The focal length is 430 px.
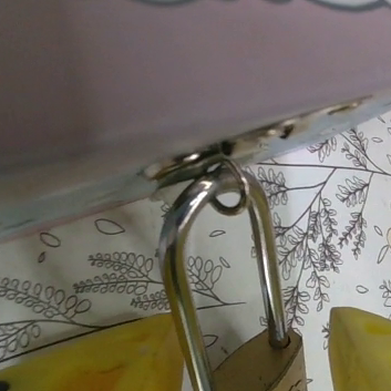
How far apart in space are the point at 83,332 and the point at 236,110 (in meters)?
0.08

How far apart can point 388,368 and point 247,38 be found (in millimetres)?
55

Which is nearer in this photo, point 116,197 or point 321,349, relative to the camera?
point 116,197

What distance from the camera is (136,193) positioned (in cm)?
9.1

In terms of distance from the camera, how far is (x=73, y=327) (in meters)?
0.10

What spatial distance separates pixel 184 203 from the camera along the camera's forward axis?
0.07 m

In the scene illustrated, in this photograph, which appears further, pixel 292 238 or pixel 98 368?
pixel 292 238

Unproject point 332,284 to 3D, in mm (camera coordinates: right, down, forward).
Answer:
(43, 28, 134)

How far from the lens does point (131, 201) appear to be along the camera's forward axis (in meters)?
0.10

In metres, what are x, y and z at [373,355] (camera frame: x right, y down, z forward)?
(0.029, 0.026, 0.068)

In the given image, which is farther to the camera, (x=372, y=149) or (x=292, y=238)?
(x=372, y=149)

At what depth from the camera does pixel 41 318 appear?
0.306 ft

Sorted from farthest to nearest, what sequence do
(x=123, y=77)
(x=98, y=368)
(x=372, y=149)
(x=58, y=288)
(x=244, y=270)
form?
(x=372, y=149) > (x=244, y=270) > (x=58, y=288) > (x=98, y=368) > (x=123, y=77)

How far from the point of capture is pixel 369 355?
68mm

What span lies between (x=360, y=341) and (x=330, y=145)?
0.09 m

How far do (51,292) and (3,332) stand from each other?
0.01 m

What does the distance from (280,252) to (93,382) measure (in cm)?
6.7

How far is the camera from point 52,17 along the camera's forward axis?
2.8 centimetres

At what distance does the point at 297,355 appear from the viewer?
0.10 m

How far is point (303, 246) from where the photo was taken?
0.13m

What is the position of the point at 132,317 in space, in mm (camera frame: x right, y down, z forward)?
(-14, 28, 102)

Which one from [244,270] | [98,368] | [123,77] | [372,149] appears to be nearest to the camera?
[123,77]

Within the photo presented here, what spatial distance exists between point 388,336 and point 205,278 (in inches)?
1.98
